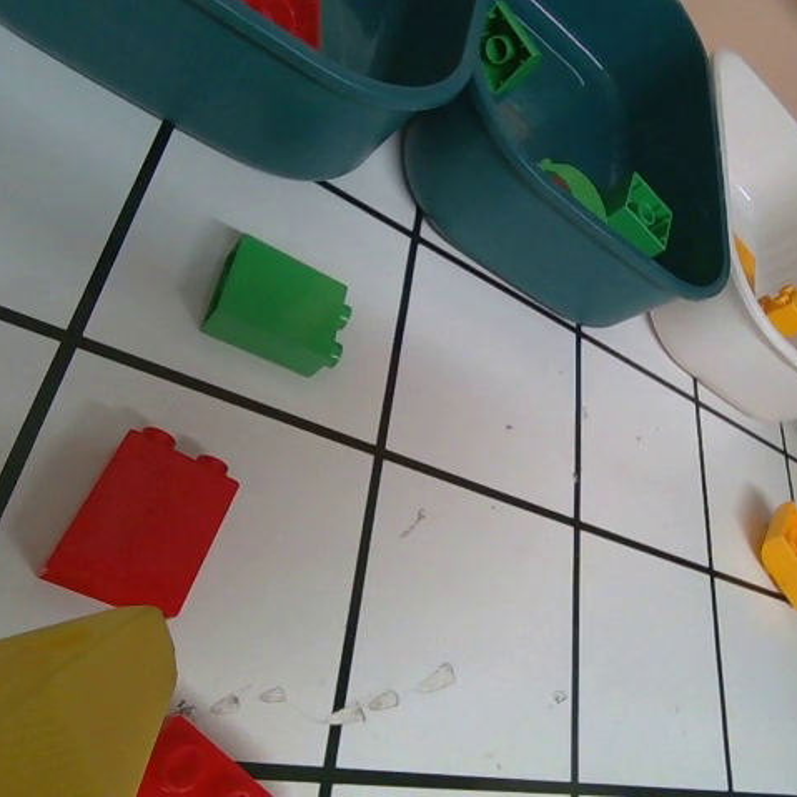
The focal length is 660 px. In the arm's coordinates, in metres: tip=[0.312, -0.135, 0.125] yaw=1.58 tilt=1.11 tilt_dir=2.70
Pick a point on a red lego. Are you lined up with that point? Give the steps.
Red lego: at (135, 543)
Spot straight below the gripper: (204, 684)
Gap right in the picture ≈ -0.029 m
Gap up in the picture ≈ 0.030 m
Picture right, in the arm's axes = (cos(yaw), sin(yaw)) = (cos(1.58), sin(1.58)) = (-0.009, 1.000)
Picture up, in the arm's axes = (-sin(yaw), cos(yaw)) = (-1.000, -0.009)
Move = gap right * picture right + gap up * picture up = -0.029 * (-0.009, 1.000) + 0.030 * (-1.000, -0.009) = (-0.030, -0.029) m
New position = tip + move = (0.312, -0.135) + (-0.030, -0.029) = (0.282, -0.164) m
Length of the move = sqrt((-0.030)^2 + (-0.029)^2) = 0.042 m
Lined up (within 0.02 m)? 0.042 >= 0.02, so no
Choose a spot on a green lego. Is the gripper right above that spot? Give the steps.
Green lego: at (277, 306)
Spot straight below the gripper: (204, 684)
Gap right in the picture ≈ -0.005 m (measured in the arm's xy plane; from this camera angle, the point appears right of the landing spot)
Gap up in the picture ≈ 0.109 m
Picture right, in the arm's axes = (cos(yaw), sin(yaw)) = (cos(1.58), sin(1.58)) = (-0.009, 1.000)
Picture up, in the arm's axes = (-sin(yaw), cos(yaw)) = (-1.000, -0.009)
Move = gap right * picture right + gap up * picture up = -0.005 * (-0.009, 1.000) + 0.109 * (-1.000, -0.009) = (-0.109, -0.006) m
New position = tip + move = (0.312, -0.135) + (-0.109, -0.006) = (0.203, -0.141) m
Length of the move = sqrt((-0.109)^2 + (-0.006)^2) = 0.109 m
Lined up (within 0.02 m)? 0.109 >= 0.02, so no
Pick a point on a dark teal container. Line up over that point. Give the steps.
Dark teal container: at (616, 102)
Spot straight below the gripper: (204, 684)
Gap right in the picture ≈ 0.189 m
Gap up in the picture ≈ 0.360 m
Picture right, in the arm's axes = (cos(yaw), sin(yaw)) = (cos(1.58), sin(1.58)) = (-0.009, 1.000)
Picture up, in the arm's axes = (-sin(yaw), cos(yaw)) = (-1.000, -0.009)
Move = gap right * picture right + gap up * picture up = 0.189 * (-0.009, 1.000) + 0.360 * (-1.000, -0.009) = (-0.362, 0.186) m
New position = tip + move = (0.312, -0.135) + (-0.362, 0.186) = (-0.050, 0.051) m
Length of the move = sqrt((-0.362)^2 + 0.186^2) = 0.407 m
Lined up to begin with (within 0.02 m)? 0.407 >= 0.02, so no
